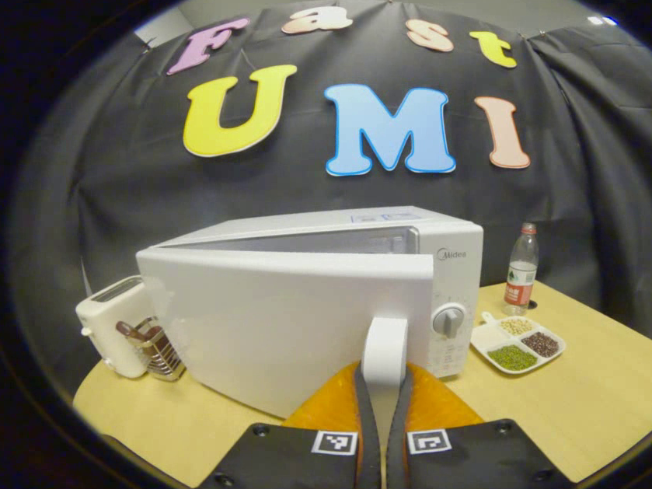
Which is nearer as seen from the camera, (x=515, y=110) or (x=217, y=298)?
(x=217, y=298)

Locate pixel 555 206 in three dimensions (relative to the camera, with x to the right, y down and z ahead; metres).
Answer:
(0.777, -0.164, 0.577)

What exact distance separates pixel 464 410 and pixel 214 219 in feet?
2.207

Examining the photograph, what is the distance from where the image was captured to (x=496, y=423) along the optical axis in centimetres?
5.0

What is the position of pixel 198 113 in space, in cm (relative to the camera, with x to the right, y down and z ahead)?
(-39.5, -42.1, 55.6)

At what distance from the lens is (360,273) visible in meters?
0.129

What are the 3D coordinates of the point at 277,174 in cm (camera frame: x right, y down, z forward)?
(-13.1, -20.0, 60.8)

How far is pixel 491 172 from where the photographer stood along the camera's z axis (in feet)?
1.961

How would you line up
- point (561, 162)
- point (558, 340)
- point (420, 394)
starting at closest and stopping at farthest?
point (420, 394)
point (558, 340)
point (561, 162)

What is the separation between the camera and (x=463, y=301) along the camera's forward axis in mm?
244

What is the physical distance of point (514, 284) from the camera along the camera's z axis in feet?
1.328

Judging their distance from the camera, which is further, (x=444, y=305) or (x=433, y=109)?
(x=433, y=109)

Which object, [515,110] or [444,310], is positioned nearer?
[444,310]

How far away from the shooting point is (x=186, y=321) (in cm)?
20.4

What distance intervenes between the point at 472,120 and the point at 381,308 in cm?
77.2

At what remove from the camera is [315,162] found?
60.7cm

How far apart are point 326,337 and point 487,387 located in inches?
12.18

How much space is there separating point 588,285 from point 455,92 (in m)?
1.034

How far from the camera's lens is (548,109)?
1.752 ft

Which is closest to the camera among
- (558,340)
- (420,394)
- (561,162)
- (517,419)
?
(420,394)

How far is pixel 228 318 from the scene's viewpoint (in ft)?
0.572

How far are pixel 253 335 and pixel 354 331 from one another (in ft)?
0.265

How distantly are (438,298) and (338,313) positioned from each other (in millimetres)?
157
